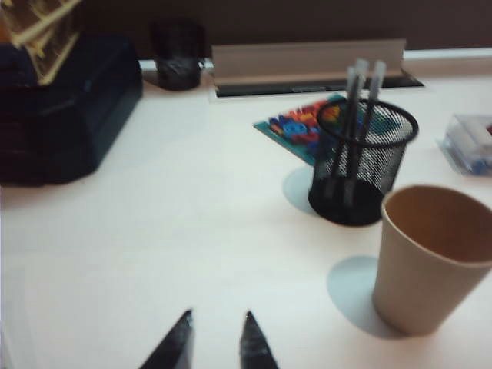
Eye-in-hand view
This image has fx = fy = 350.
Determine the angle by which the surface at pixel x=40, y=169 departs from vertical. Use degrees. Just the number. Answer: 4
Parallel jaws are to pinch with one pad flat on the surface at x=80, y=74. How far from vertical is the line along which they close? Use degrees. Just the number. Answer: 1
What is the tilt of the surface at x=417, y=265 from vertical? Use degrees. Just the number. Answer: 6
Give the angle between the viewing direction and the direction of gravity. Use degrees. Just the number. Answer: 52
